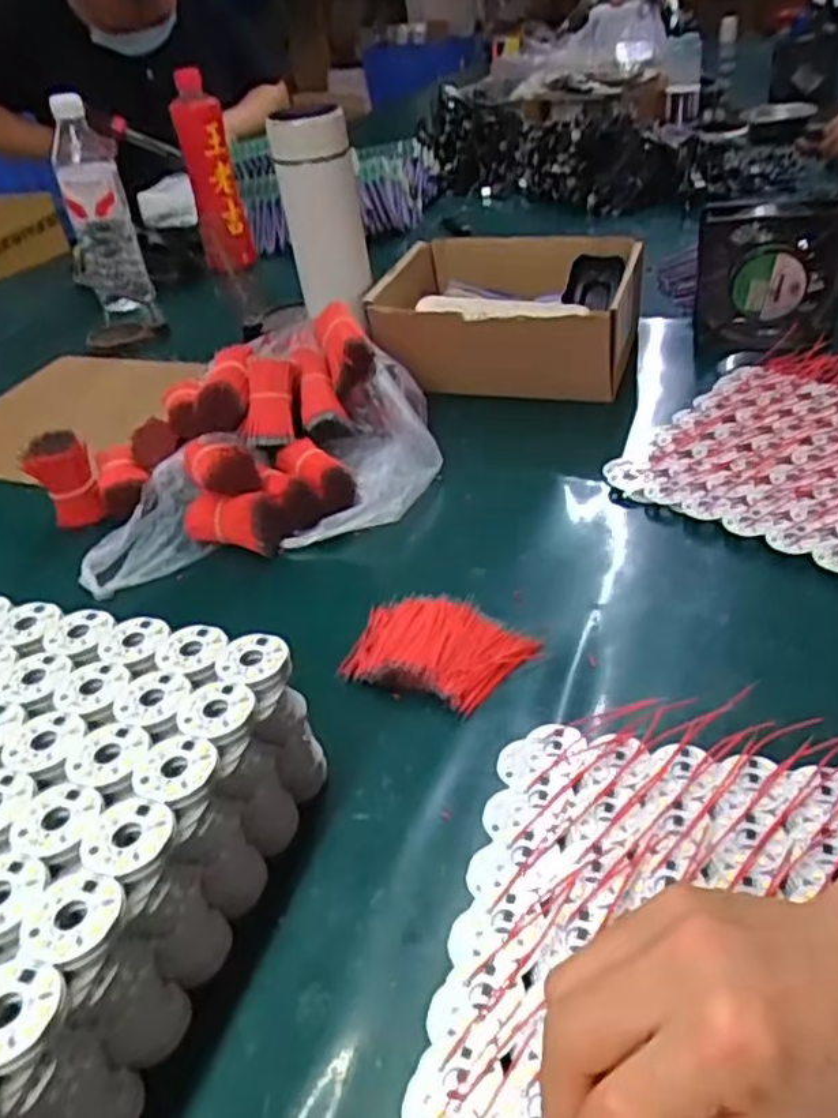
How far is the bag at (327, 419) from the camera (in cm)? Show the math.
Edge pixels: (80, 575), (443, 458)
Physical size ≈ 29.3 cm
Apparent size = sqrt((443 - 80)^2 + (575 - 458)^2) = 381 px
Focal length ≈ 820 px
Distance = focal length * physical size / apparent size = 820 * 29.3 / 381 = 63.1 cm
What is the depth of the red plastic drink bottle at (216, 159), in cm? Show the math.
Edge pixels: (186, 67), (235, 273)
Physical size ≈ 27.2 cm
Apparent size = sqrt((235 - 186)^2 + (273 - 67)^2) = 212 px
Distance = focal length * physical size / apparent size = 820 * 27.2 / 212 = 105.2 cm
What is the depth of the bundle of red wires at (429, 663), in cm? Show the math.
Edge pixels: (372, 609), (532, 658)
Physical size ≈ 9.7 cm
Apparent size = sqrt((532 - 372)^2 + (658 - 609)^2) = 167 px
Distance = focal length * physical size / apparent size = 820 * 9.7 / 167 = 47.6 cm
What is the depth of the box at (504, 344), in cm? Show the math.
Edge pixels: (365, 307), (639, 318)
Physical size ≈ 25.8 cm
Apparent size = sqrt((639 - 365)^2 + (318 - 307)^2) = 274 px
Distance = focal length * physical size / apparent size = 820 * 25.8 / 274 = 77.2 cm
